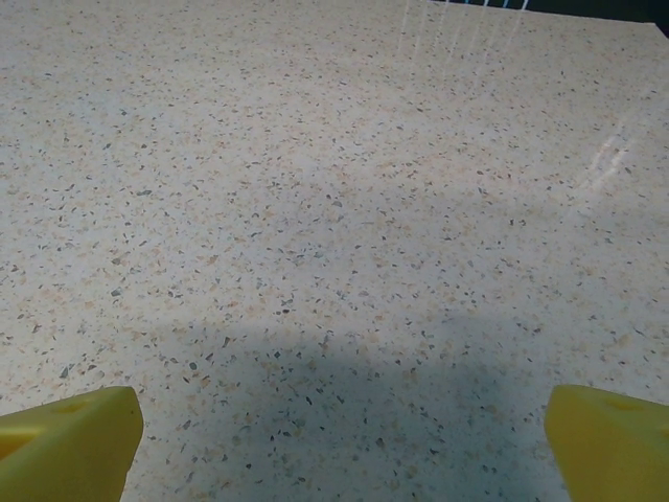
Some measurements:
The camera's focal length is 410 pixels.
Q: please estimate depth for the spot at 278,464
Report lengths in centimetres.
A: approximately 14.1 cm
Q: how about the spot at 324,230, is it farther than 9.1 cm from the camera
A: yes
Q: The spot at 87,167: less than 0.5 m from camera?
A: yes
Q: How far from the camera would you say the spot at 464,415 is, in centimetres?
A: approximately 15.6 cm
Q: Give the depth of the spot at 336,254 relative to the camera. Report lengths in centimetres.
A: approximately 19.7 cm
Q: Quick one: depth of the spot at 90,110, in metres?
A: approximately 0.250 m
